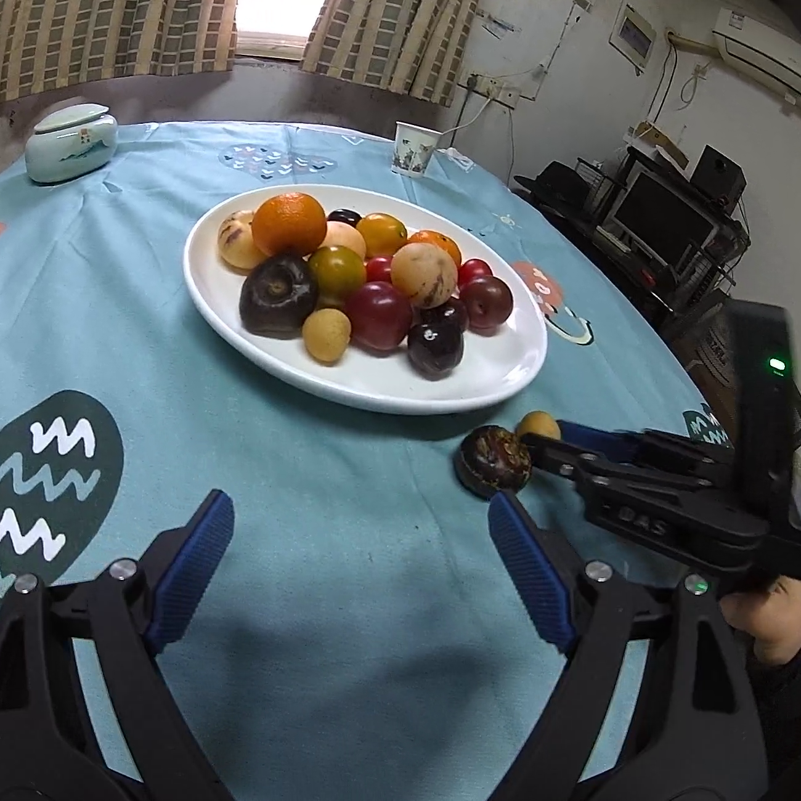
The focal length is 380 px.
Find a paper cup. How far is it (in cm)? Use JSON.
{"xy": [416, 143], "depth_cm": 47.6}
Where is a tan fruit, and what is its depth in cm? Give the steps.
Position in the image: (422, 271)
Opposite edges: (400, 248), (448, 298)
Size in pixels = √((448 − 400)² + (298 − 248)²) = 69 px
Physical size ≈ 4.1 cm
Depth = focal length × physical size ÷ size in pixels = 380 × 4.1 ÷ 69 = 22.6 cm
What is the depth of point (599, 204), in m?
1.26
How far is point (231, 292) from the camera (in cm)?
22.4
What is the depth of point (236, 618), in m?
0.12
